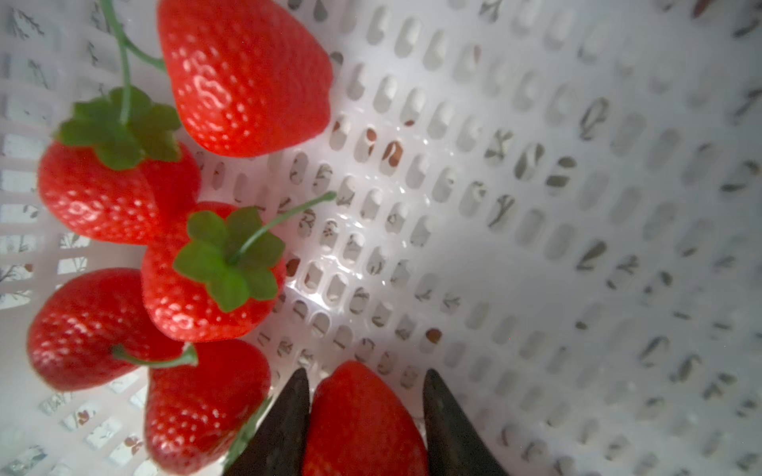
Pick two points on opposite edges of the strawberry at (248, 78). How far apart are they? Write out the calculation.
Actual size ≈ 4.0 cm
Edge pixels: (170, 78), (331, 78)
Size in the image = 331 − 170 = 161 px
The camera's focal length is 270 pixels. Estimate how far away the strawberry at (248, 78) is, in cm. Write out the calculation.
Distance from the camera = focal length × actual size / size in the image = 270 × 4.0 / 161 = 6.7 cm
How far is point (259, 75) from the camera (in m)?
0.06
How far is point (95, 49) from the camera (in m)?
0.11
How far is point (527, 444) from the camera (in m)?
0.10
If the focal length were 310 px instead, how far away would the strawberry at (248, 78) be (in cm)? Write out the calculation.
Distance from the camera = focal length × actual size / size in the image = 310 × 4.0 / 161 = 7.7 cm
